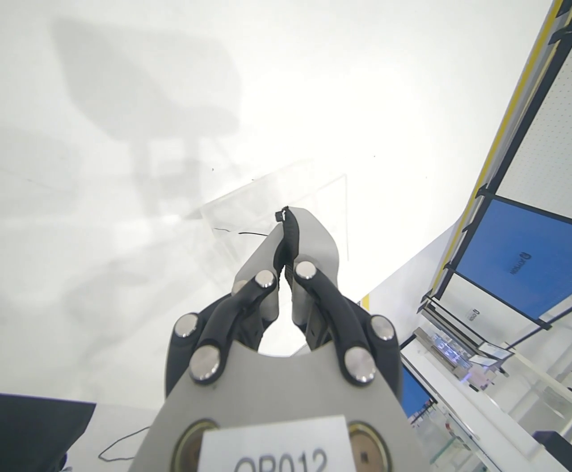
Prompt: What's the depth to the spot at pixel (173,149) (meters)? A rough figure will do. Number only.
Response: 0.11

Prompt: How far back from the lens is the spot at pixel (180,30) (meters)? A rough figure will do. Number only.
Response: 0.09

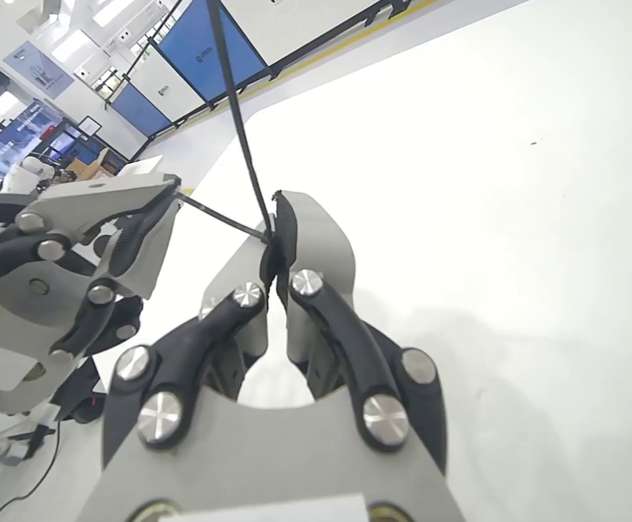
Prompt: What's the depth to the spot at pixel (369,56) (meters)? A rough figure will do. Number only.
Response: 1.80

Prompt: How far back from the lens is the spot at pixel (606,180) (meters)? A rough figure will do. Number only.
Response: 0.19

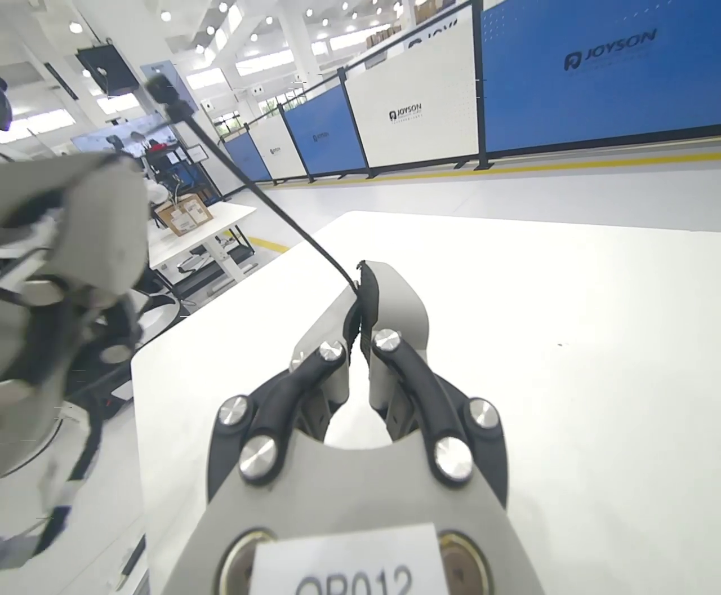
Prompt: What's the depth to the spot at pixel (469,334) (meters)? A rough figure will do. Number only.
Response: 0.28

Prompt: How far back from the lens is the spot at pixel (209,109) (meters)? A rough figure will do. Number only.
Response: 4.64

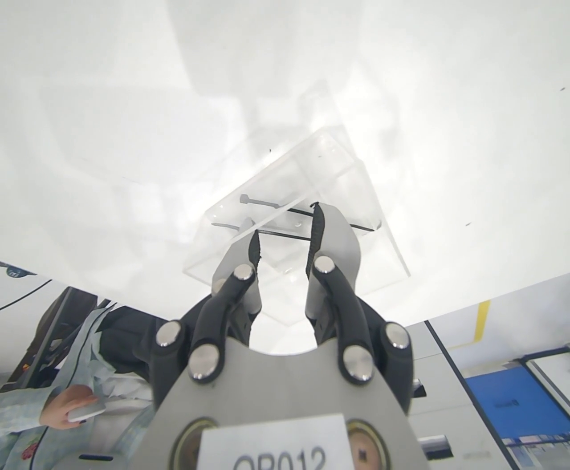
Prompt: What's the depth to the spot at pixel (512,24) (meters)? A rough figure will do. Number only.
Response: 0.08

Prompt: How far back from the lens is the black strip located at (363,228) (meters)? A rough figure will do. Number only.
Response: 0.15

